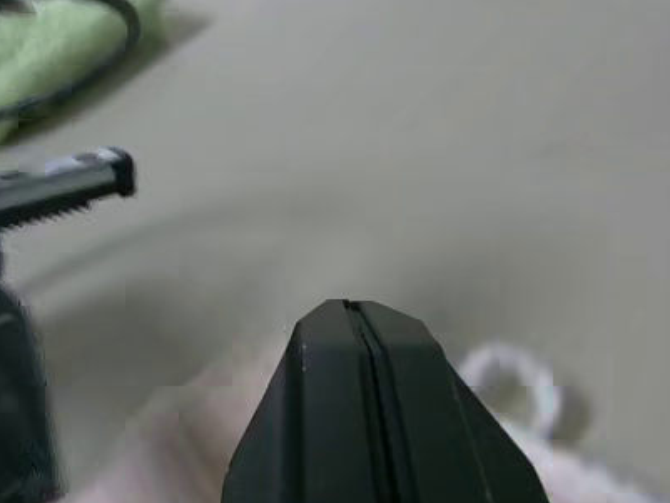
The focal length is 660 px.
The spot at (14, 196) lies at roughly 16.7 centimeters from the camera.
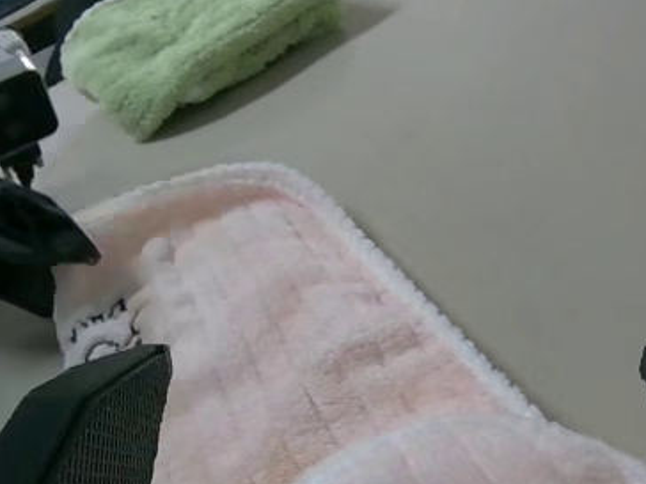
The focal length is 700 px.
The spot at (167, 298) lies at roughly 26.8 centimeters from the camera.
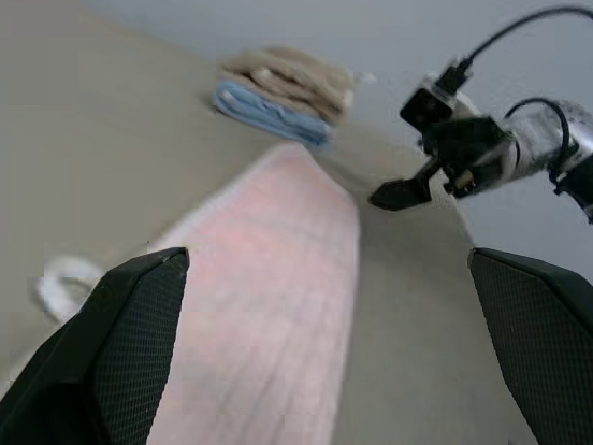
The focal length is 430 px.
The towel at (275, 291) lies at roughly 25.0 centimeters from the camera.
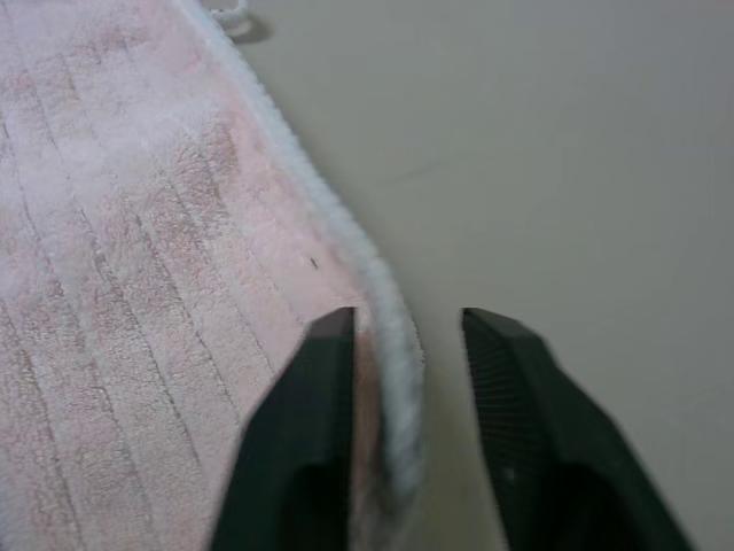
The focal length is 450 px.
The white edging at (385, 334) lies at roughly 8.5 centimeters from the camera.
